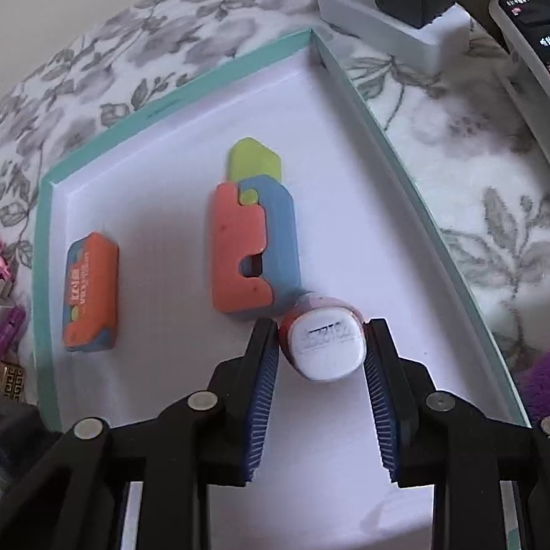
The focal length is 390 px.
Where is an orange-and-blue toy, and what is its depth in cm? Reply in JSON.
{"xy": [255, 249], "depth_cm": 17.3}
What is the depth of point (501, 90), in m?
0.21
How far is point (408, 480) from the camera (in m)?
0.07
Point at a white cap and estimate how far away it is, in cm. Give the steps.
Pixel: (328, 335)
Opposite edges: (289, 352), (364, 335)
Span in pixels = sqrt((364 - 289)**2 + (352 - 335)**2) = 77 px
True span ~ 2.0 cm
Distance = focal length * true span / span in pixels = 390 * 2.0 / 77 = 10.1 cm
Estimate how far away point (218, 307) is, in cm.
16.6
